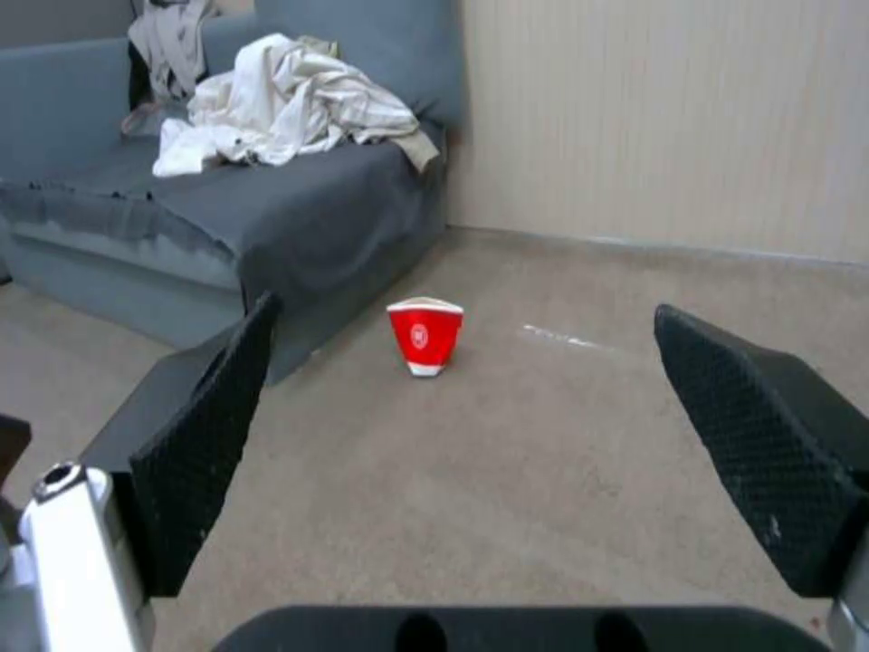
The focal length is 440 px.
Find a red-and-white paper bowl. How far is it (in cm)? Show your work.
Pixel: (426, 324)
Opposite edges: (399, 344), (461, 325)
Span in the image = sqrt((461 - 399)^2 + (344 - 325)^2) = 65 px
Real span ≈ 12.6 cm
Depth = focal length * real span / span in the image = 440 * 12.6 / 65 = 85.3 cm
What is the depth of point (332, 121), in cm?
109.0
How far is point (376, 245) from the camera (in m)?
1.031
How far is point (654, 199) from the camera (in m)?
1.111
